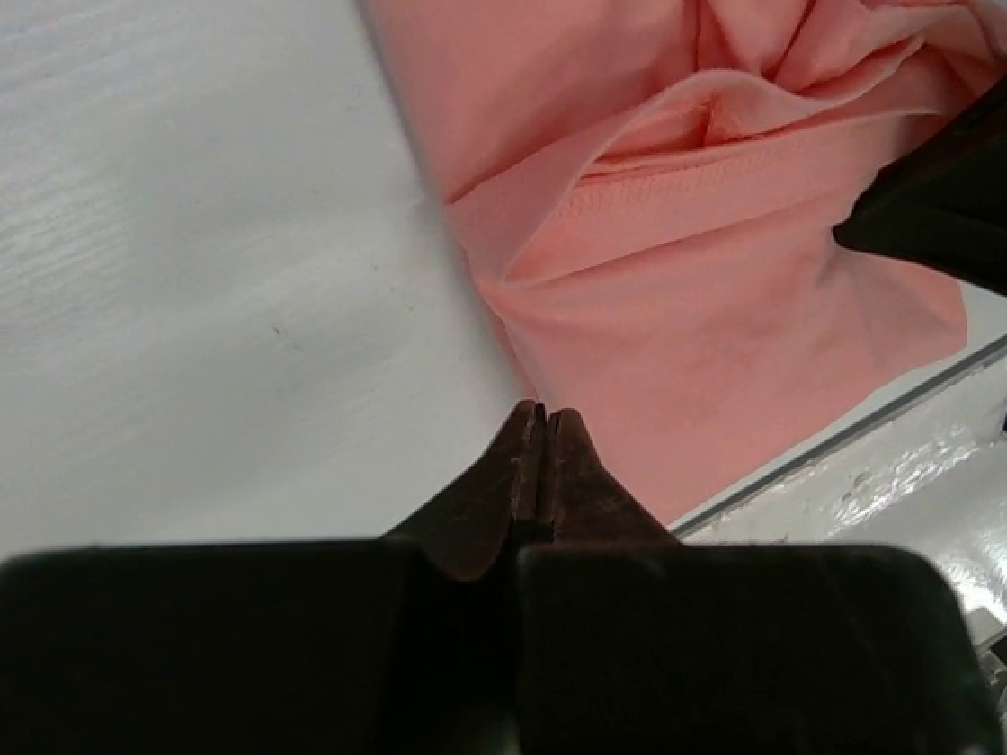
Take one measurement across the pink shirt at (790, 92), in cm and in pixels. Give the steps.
True span ~ 16.9 cm
Edge pixels: (449, 225), (1004, 10)
Apparent span = sqrt((1004 - 449)**2 + (225 - 10)**2) = 595 px
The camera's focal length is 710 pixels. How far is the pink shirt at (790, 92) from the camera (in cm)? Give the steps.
Distance from the camera = focal length * true span / apparent span = 710 * 16.9 / 595 = 20.2 cm
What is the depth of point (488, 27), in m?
0.163
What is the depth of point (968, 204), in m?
0.208
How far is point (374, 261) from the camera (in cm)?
19.1
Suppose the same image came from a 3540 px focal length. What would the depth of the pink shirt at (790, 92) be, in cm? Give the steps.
Distance from the camera = focal length * true span / apparent span = 3540 * 16.9 / 595 = 100.5 cm
